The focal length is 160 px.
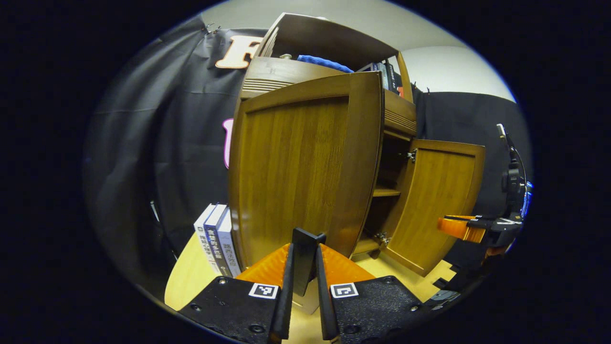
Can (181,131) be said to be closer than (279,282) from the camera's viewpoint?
No

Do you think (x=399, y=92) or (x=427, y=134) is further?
(x=399, y=92)

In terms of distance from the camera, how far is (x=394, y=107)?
36.6cm

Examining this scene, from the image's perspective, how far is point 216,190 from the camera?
65.7cm

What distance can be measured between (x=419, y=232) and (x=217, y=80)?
109.0 cm

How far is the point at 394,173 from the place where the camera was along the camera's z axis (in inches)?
19.84

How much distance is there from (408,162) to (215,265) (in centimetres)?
79.7

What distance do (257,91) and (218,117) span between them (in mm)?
450

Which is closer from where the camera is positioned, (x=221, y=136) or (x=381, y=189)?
(x=381, y=189)

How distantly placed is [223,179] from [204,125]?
312mm

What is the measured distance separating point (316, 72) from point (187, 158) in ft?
2.121

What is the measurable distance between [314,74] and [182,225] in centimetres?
88.3

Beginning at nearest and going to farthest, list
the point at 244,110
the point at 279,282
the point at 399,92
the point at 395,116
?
1. the point at 279,282
2. the point at 244,110
3. the point at 395,116
4. the point at 399,92

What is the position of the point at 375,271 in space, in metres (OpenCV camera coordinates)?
(0.295, 0.461, 0.470)

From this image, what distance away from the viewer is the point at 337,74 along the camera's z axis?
31.0 cm

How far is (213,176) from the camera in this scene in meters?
0.634

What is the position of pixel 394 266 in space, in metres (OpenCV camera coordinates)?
(0.398, 0.468, 0.480)

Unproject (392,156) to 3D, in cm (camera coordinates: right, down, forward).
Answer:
(33.2, -7.8, 51.4)

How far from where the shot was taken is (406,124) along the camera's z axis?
1.279 ft

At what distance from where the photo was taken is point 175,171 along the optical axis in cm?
49.4

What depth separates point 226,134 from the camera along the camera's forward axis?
0.623 meters

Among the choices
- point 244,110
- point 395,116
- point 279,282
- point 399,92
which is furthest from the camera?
point 399,92

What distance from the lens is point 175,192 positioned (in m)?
0.504
